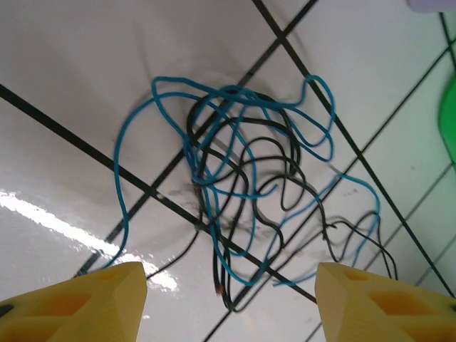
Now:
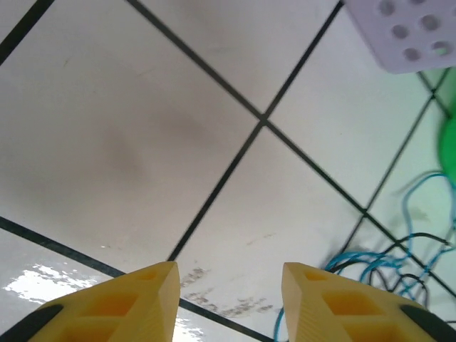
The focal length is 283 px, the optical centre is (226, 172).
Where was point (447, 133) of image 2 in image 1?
[452, 89]
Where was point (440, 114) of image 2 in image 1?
[450, 71]
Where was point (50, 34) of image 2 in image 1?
out of view
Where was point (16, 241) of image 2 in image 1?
[17, 117]
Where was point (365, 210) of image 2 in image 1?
[361, 152]
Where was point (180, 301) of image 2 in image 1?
[175, 207]
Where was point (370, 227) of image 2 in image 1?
[361, 170]
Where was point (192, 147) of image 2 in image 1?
[206, 51]
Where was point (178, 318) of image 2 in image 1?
[171, 224]
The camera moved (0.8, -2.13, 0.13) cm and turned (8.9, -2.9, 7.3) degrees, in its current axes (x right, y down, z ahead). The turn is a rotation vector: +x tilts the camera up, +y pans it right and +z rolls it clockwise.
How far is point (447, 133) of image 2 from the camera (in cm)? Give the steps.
In image 1: (452, 89)
Lens distortion: small
Corrected for the turn = (452, 89) rotated by (-8.9, 2.9, -7.3) degrees = (457, 104)
Disparity in y = 104 - 133 = -29 px
Pixels from centre = 104 - 172 = -68 px
Depth = (focal length * move down - pixels from centre * move ahead) / disparity = (283 * (-2.13) - (-68) * 0.13) / (-29) = (-602.79 - (-8.84)) / (-29) = -593.95 / (-29) = 20.5 cm
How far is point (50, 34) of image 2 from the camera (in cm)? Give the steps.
In image 1: out of view, so can't triangulate
Depth by eye ≈ 10.4 cm
